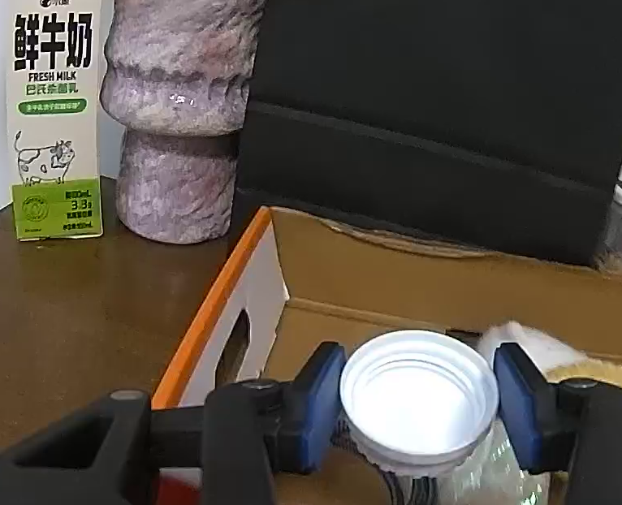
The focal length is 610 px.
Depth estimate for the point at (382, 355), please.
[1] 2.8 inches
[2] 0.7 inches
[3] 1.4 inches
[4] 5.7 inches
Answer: 4
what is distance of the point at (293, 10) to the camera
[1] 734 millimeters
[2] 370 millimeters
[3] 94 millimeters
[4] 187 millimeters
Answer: 2
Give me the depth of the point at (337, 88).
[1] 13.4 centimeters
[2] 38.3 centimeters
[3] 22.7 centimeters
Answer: 2
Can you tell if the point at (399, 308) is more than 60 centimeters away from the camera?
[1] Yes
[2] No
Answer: 2
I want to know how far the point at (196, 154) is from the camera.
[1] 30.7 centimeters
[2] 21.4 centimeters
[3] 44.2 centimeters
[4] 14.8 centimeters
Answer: 3
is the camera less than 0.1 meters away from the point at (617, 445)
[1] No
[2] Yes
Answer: 2
